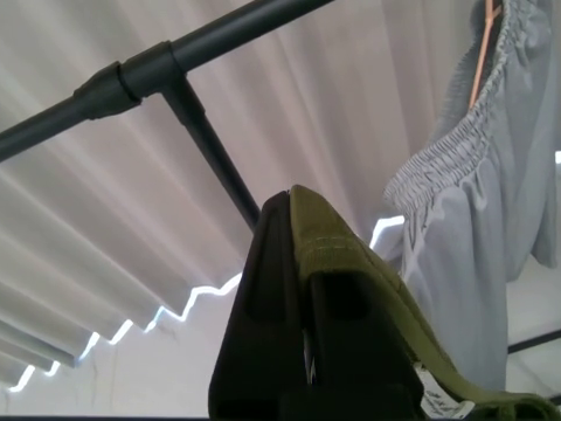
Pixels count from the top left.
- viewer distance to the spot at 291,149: 115 cm
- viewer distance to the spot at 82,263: 127 cm
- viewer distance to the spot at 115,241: 125 cm
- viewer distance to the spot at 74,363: 156 cm
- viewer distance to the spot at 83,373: 151 cm
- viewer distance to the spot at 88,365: 153 cm
